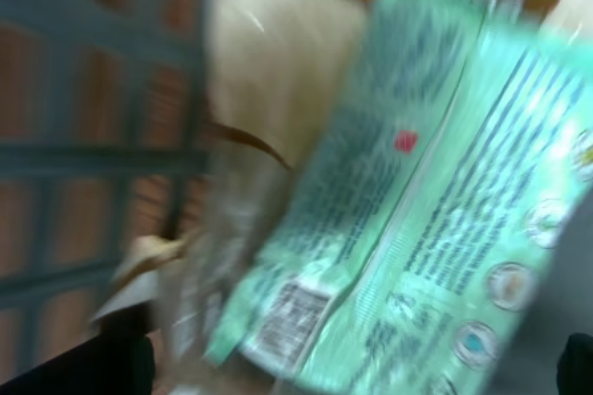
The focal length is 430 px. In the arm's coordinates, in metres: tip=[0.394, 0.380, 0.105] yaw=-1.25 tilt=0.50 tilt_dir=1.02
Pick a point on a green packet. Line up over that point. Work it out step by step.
Green packet: at (382, 296)
Going straight down, the gripper lands at: (371, 321)
Gap right in the picture ≈ 0.003 m
Gap up in the picture ≈ 0.008 m
Picture right, in the arm's axes = (cos(yaw), sin(yaw)) = (cos(-1.25), sin(-1.25)) = (0.315, -0.949)
Picture up, in the arm's axes = (-sin(yaw), cos(yaw)) = (0.949, 0.315)
Move = gap right × picture right + gap up × picture up = 0.003 × (0.315, -0.949) + 0.008 × (0.949, 0.315) = (0.009, 0.000) m
Target = tip + move = (0.394, 0.380) + (0.009, 0.000) = (0.403, 0.380) m
Length of the move = √(0.009² + 0.000²) = 0.009 m
Lined up to begin with (within 0.02 m)? 0.009 < 0.02, so yes
